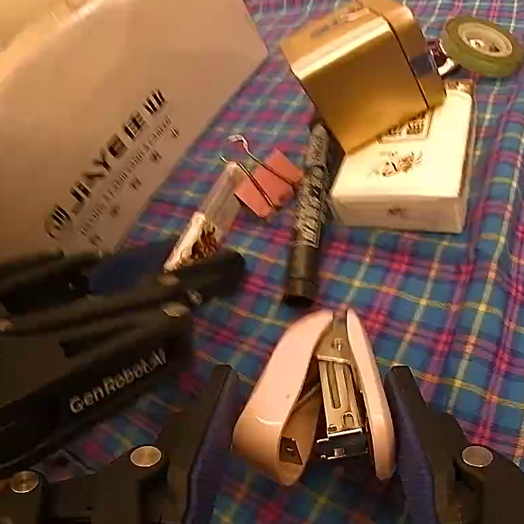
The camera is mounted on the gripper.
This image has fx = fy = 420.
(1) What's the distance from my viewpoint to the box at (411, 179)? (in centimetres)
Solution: Close to 15.3 centimetres.
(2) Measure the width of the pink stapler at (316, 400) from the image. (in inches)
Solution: Roughly 1.4 inches.
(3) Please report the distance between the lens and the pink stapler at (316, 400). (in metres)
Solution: Around 0.111 metres.
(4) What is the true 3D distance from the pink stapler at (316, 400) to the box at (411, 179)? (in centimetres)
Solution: About 8.9 centimetres apart.
